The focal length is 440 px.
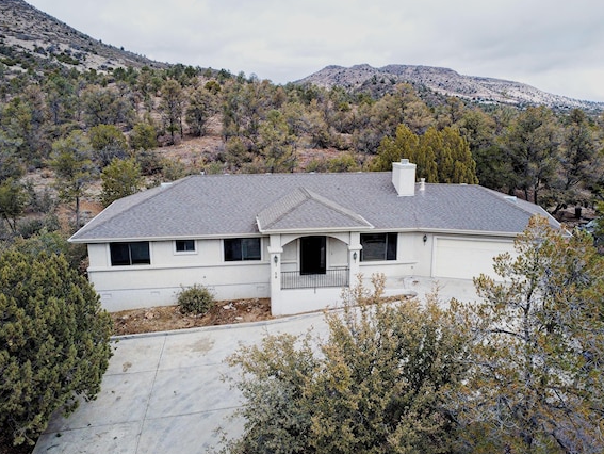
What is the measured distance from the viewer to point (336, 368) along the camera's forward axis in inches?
245

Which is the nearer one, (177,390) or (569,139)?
(177,390)

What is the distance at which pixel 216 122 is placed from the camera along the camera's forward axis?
157 ft

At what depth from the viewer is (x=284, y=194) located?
18555 millimetres

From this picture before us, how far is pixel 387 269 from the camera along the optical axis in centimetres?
1731

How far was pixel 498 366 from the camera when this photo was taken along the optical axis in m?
6.20

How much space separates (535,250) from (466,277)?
11.4 m

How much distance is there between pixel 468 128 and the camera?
121ft

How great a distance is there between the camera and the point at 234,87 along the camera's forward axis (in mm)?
47311

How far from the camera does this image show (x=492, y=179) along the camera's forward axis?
32193 mm

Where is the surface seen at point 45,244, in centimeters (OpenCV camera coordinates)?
(-1041, 71, 1788)

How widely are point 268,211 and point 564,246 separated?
11778mm

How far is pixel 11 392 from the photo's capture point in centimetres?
795

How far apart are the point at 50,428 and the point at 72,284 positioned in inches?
126

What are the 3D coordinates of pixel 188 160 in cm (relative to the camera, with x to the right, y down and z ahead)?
(-907, -531, 3492)

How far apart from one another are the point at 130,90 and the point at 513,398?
50565mm

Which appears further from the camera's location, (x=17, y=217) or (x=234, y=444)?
(x=17, y=217)

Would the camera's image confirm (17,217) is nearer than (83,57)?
Yes

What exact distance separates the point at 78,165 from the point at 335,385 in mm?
23773

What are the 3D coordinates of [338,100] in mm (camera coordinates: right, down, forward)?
(4315, -14957, 51594)

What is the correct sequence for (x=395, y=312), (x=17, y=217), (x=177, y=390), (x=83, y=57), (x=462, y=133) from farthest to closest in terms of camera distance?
(x=83, y=57)
(x=462, y=133)
(x=17, y=217)
(x=177, y=390)
(x=395, y=312)

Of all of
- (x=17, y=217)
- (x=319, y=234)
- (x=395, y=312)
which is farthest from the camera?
(x=17, y=217)

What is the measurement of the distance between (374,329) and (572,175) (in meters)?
28.6
